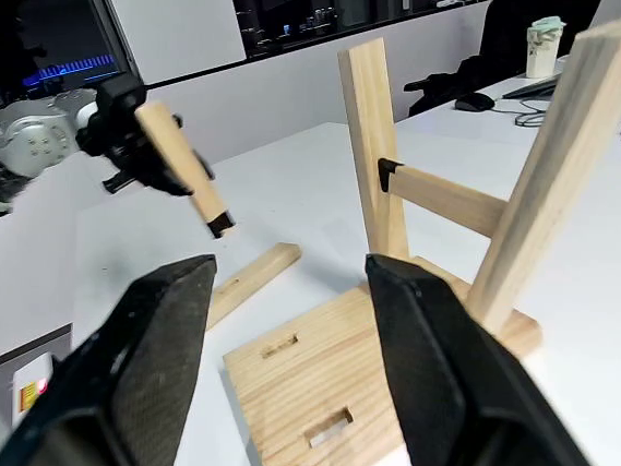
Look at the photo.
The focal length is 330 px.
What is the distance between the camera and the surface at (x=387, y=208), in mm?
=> approx. 305 mm
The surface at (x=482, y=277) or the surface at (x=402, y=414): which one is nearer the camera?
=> the surface at (x=402, y=414)
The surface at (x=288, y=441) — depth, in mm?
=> approx. 223 mm
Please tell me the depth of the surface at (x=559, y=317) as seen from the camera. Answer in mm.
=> approx. 293 mm
